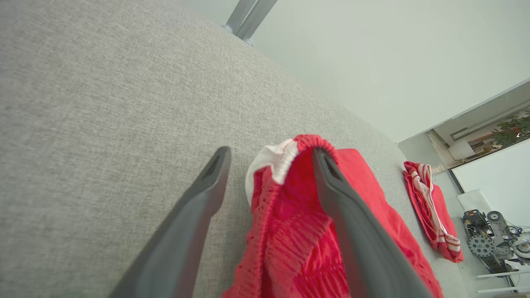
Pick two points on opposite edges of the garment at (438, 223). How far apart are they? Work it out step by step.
Physical size ≈ 19.0 cm
Edge pixels: (411, 161), (454, 261)
Size in the image = √((454 − 411)² + (261 − 161)²) = 109 px
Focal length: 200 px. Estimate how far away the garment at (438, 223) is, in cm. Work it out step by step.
Depth = focal length × physical size / size in the image = 200 × 19.0 / 109 = 34.9 cm
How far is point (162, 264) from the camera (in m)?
0.056
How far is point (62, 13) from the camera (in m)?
0.131
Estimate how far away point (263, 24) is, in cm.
55.0
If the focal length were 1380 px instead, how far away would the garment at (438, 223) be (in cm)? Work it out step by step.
Depth = focal length × physical size / size in the image = 1380 × 19.0 / 109 = 240.6 cm
